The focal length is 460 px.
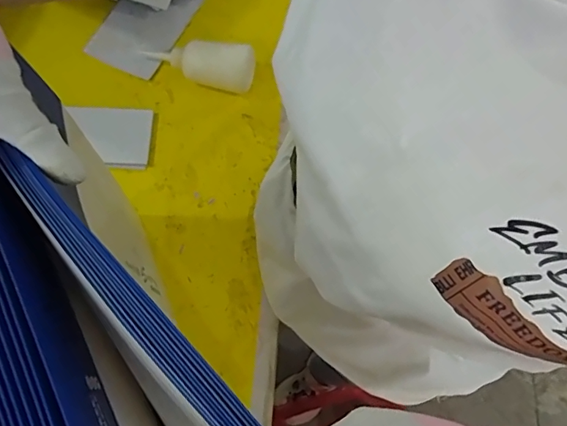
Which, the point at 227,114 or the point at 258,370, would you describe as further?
the point at 227,114

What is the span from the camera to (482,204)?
7.79 inches

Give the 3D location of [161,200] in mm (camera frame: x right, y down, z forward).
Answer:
(-161, -16, 600)

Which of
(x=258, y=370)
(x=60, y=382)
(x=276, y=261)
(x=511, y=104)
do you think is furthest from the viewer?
(x=258, y=370)

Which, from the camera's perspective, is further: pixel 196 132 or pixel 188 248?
pixel 196 132

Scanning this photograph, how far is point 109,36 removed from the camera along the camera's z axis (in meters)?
0.665

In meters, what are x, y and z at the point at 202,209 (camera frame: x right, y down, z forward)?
(-0.107, -0.005, 0.602)

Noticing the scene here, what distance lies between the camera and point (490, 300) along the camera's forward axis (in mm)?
206

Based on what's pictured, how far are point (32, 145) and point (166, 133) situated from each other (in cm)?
41.0

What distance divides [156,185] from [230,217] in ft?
0.354

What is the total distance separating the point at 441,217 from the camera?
21.4cm

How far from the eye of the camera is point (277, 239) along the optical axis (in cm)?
46.2

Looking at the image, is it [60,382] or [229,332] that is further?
[229,332]

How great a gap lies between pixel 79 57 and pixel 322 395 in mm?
946

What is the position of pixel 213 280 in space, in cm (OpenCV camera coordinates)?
(-8.8, 8.5, 57.0)

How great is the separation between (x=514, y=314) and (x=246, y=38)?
613mm

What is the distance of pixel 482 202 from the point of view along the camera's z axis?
0.649ft

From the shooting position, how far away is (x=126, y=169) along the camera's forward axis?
1.991 feet

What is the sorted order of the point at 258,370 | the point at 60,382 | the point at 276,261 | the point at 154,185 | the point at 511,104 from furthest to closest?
the point at 154,185 → the point at 258,370 → the point at 276,261 → the point at 60,382 → the point at 511,104

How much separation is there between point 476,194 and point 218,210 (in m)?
0.437

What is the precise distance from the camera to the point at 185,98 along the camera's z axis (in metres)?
0.660

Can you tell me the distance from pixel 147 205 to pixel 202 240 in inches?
3.46

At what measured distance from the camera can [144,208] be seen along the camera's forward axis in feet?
1.946
